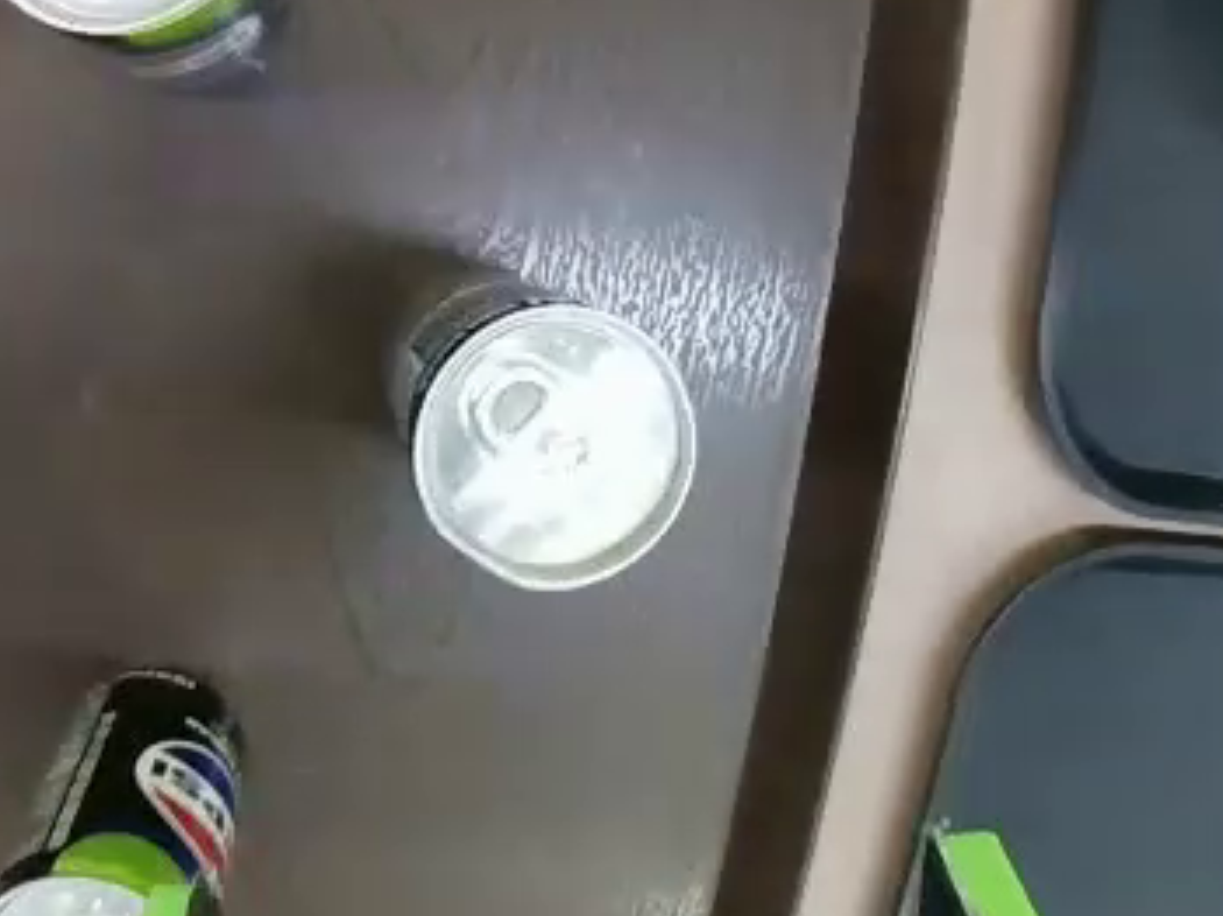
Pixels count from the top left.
The camera sees the can lids at a depth of 22.5 centimetres.
To fit around the can lids, the fingers should spread 5.2 centimetres.
